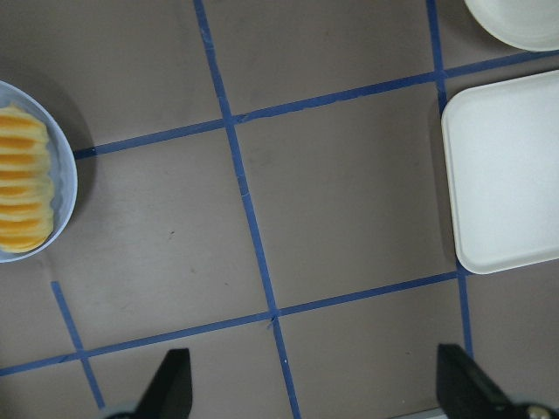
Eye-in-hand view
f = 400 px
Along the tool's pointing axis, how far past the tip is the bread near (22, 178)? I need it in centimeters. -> 25.9
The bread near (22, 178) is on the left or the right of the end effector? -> left
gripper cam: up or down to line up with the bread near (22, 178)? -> up
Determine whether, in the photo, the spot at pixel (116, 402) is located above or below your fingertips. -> below
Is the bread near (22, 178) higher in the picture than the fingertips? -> yes
